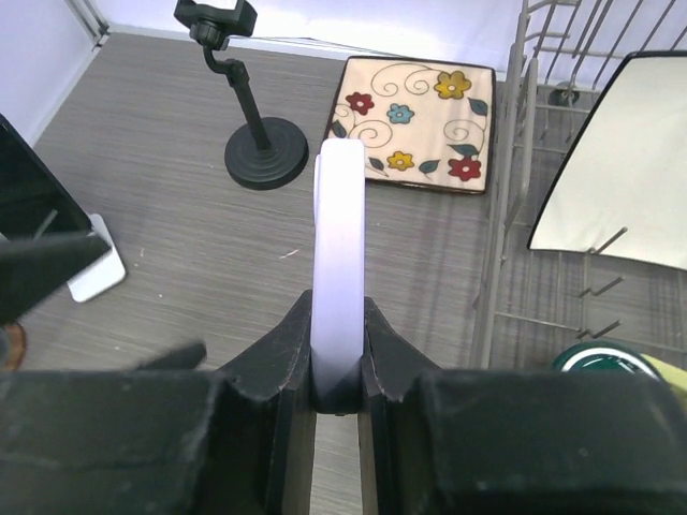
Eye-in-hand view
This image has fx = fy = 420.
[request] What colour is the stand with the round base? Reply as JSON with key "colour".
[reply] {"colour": "black"}
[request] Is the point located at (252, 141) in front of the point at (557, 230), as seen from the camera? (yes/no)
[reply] no
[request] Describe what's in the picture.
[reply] A dark gripper with a long white object between its fingers is over a grey wood-grain surface with a black round-based stand, a square flower-patterned piece and a metal wire rack.
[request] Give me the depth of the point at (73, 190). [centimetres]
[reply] 56.6 centimeters
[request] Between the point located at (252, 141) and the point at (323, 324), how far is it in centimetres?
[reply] 49.6 centimeters
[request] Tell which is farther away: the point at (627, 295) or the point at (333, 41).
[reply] the point at (333, 41)
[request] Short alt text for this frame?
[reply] Gripper above a cluttered grey tabletop
